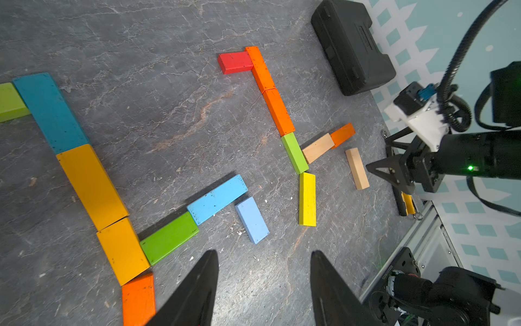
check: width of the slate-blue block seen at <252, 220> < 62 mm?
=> Yes
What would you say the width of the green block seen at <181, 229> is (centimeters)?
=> 2.9 cm
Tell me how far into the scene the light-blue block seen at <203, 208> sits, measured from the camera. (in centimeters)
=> 24.7 cm
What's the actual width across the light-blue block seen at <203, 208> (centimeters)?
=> 2.8 cm
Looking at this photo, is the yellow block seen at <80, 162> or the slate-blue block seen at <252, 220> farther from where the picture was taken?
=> The slate-blue block
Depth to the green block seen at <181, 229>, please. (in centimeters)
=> 23.0 cm
